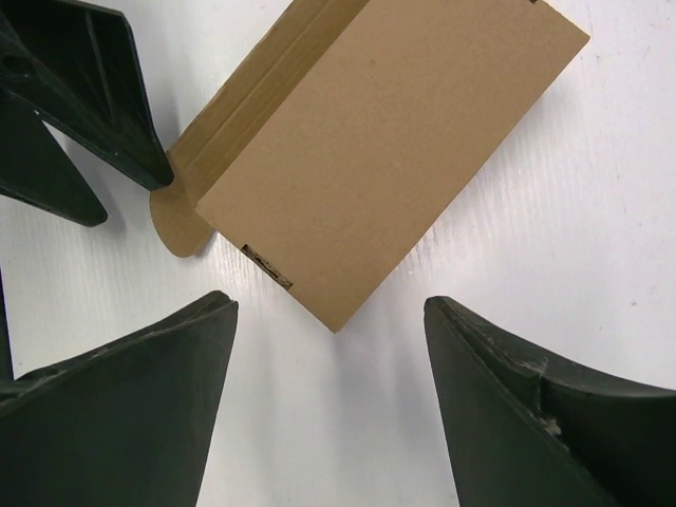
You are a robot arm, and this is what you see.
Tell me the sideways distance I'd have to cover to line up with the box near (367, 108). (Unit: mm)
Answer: 19 millimeters to the right
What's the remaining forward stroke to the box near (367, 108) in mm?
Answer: 93 millimeters
